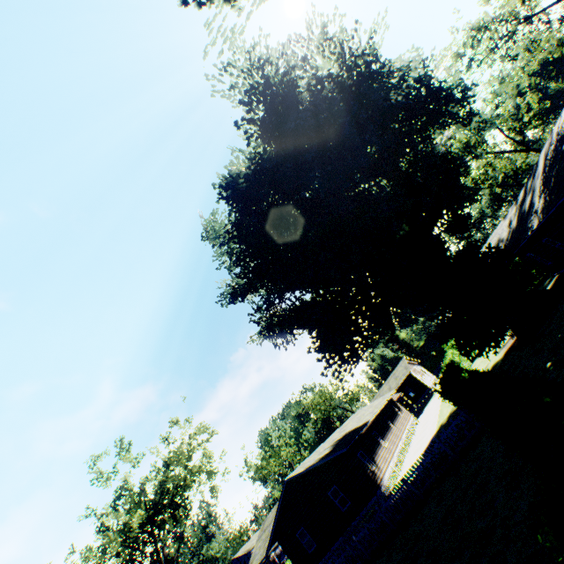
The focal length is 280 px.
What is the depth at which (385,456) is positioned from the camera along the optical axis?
26000mm

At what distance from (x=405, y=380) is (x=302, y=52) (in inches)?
1813

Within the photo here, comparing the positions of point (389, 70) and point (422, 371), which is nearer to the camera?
point (389, 70)

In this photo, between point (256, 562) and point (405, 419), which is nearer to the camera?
point (256, 562)

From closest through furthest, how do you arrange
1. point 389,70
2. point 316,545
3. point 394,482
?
point 389,70, point 316,545, point 394,482

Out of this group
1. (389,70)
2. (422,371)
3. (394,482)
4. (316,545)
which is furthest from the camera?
(422,371)

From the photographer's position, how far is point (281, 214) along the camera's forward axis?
2192cm

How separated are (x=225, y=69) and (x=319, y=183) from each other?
416 inches

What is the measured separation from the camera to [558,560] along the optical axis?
261 centimetres

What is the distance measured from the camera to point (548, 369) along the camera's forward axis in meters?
12.1

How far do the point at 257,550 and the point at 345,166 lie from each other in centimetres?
3535

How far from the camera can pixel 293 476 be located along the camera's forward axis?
23797mm

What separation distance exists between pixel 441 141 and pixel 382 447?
99.0 ft

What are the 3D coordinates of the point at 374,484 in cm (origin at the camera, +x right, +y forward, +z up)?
(720, 2184, -1567)

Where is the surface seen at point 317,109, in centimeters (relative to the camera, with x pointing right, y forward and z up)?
(218, 1723, 1053)

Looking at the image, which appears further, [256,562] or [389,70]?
[256,562]

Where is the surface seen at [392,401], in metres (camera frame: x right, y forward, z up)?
(15.11, 38.53, -16.32)

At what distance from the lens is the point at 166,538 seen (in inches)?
826

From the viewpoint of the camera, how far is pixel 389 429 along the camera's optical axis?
30875 mm

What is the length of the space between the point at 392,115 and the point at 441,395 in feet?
65.4

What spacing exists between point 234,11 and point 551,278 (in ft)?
100

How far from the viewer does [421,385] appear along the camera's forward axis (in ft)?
148

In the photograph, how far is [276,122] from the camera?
52.5ft
